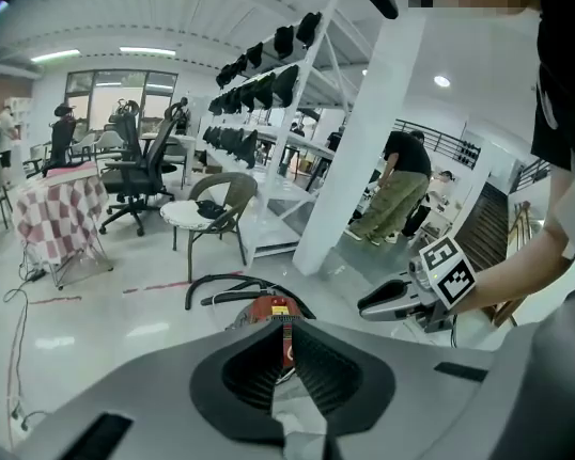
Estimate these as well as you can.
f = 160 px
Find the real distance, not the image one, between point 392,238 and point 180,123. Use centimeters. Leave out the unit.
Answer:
486.2
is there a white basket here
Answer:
no
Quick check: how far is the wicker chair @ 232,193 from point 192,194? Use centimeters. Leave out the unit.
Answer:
30.1
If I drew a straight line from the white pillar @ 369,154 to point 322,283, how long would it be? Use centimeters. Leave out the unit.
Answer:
111.4
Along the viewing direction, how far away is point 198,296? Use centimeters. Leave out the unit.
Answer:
88.7
